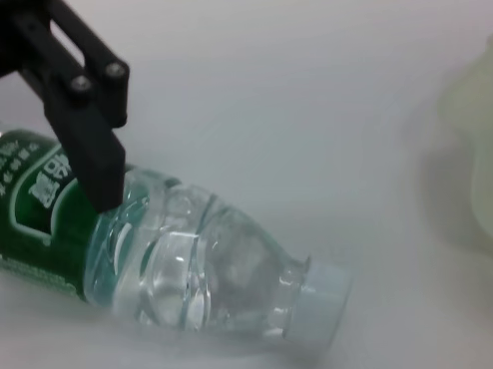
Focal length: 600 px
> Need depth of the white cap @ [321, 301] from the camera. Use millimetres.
Somewhere near 224 mm.
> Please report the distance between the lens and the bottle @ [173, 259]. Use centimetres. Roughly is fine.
22 cm from the camera.
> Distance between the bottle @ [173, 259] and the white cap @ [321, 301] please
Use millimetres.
Looks like 57 mm.
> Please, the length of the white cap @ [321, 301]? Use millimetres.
I make the white cap @ [321, 301] about 34 mm.
